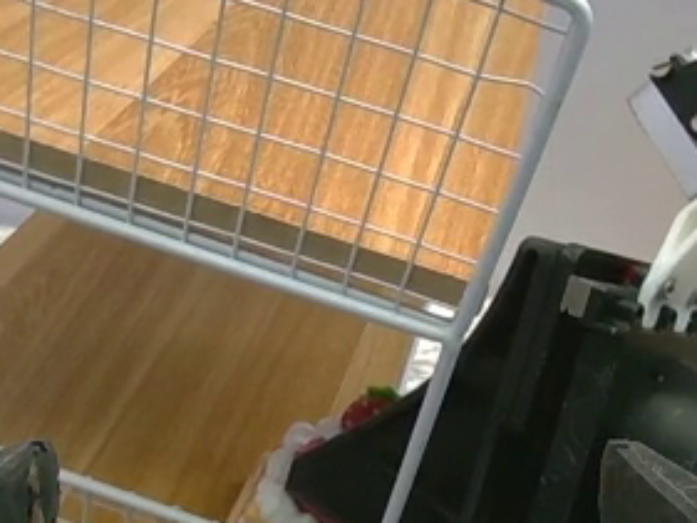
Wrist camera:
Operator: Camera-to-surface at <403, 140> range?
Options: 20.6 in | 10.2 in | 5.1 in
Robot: 10.2 in
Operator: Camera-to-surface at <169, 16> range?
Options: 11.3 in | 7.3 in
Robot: 11.3 in
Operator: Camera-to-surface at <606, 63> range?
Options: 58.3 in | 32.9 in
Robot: 32.9 in
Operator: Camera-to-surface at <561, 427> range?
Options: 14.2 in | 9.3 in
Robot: 9.3 in
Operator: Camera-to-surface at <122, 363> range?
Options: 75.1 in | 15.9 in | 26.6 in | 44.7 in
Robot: 15.9 in
